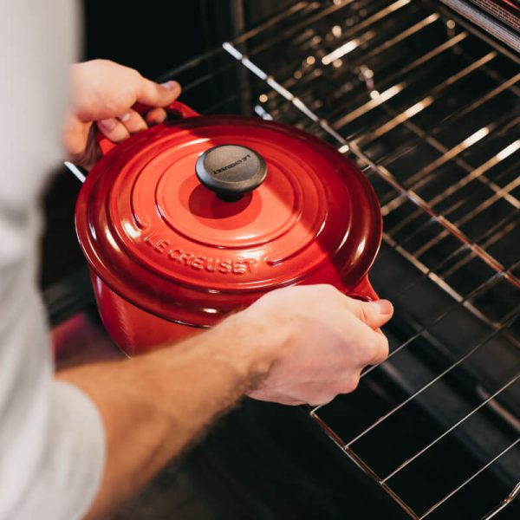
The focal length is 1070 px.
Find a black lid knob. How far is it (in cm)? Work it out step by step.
Location: (230, 171)
Endpoints: (195, 169), (266, 172)
Size in pixels = √((266 - 195)² + (172 - 169)²) = 71 px
Real size ≈ 5.5 cm
Distance = focal length × real size / size in pixels = 1070 × 5.5 / 71 = 82.9 cm
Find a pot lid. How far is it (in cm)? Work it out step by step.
Location: (224, 217)
Endpoints: (76, 222), (378, 209)
Size in pixels = √((378 - 76)² + (222 - 209)²) = 302 px
Real size ≈ 24.0 cm
Distance = focal length × real size / size in pixels = 1070 × 24.0 / 302 = 85.0 cm
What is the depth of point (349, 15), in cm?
125.2
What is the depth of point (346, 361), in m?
0.832
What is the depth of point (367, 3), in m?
1.277
